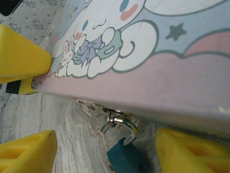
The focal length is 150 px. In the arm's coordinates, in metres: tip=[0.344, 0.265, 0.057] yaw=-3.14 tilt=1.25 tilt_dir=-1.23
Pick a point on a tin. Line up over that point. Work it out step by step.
Tin: pixel (166, 35)
Spot straight below the gripper: (124, 142)
Error right in the picture ≈ 0.061 m
Error up in the picture ≈ 0.007 m
Picture right, in the arm's axes = (cos(yaw), sin(yaw)) = (cos(-3.14), sin(-3.14)) = (-1.000, -0.002)
Picture up, in the arm's axes = (-sin(yaw), cos(yaw)) = (0.002, -1.000)
Move = error right * picture right + error up * picture up = 0.061 * (-1.000, -0.002) + 0.007 * (0.002, -1.000) = (-0.061, -0.007) m
Target = tip + move = (0.344, 0.265) + (-0.061, -0.007) = (0.283, 0.258) m
Length of the move = sqrt((-0.061)^2 + (-0.007)^2) = 0.061 m
Lined up before moving (within 0.02 m)? 0.061 >= 0.02, so no
